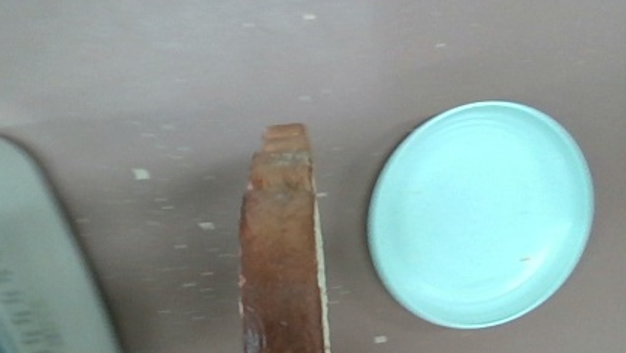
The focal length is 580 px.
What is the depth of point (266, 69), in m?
0.459
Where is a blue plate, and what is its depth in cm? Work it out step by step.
Location: (482, 203)
Opposite edges: (480, 102), (480, 326)
Size in pixels = 326 - 102 = 224 px
True size ≈ 19.9 cm
Distance from the camera = focal length · true size / size in pixels = 580 · 19.9 / 224 = 51.5 cm
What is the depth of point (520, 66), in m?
0.493
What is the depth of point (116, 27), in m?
0.433
